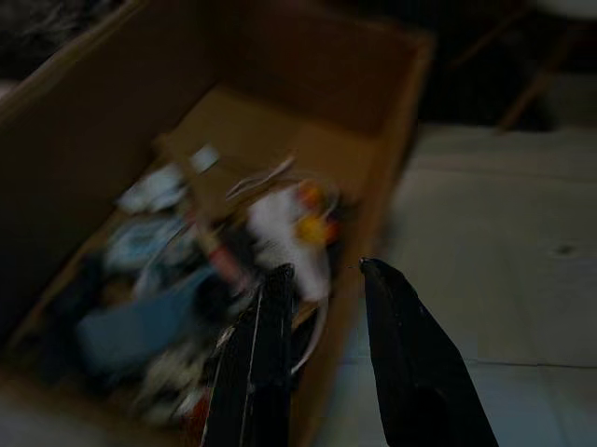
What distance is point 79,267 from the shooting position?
0.400 metres

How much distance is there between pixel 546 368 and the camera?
834 millimetres

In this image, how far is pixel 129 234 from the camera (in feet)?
1.390

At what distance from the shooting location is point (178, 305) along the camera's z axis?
13.06 inches

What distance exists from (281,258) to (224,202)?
0.141 m

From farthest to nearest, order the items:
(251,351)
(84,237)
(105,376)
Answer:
(84,237)
(105,376)
(251,351)

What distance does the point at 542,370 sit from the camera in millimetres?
832

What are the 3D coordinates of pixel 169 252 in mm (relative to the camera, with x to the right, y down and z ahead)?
(-142, 36, 410)

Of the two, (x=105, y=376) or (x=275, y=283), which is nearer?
(x=275, y=283)

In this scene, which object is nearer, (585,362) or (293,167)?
(293,167)

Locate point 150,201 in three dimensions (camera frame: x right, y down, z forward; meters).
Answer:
(-0.179, -0.022, 0.450)

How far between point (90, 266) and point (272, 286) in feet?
1.218

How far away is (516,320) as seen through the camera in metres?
0.879

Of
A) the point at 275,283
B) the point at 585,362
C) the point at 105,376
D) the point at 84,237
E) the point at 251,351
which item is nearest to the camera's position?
the point at 251,351

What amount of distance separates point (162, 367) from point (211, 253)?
0.115 m

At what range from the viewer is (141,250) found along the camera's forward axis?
409 mm

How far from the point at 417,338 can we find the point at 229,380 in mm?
37

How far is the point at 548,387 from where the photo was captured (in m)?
0.815

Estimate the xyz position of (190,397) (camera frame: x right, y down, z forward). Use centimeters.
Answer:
(-9.3, 15.3, 32.1)

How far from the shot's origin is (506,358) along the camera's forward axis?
83.5 cm

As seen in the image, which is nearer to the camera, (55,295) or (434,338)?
(434,338)

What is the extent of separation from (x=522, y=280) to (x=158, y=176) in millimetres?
897

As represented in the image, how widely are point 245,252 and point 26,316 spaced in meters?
0.239
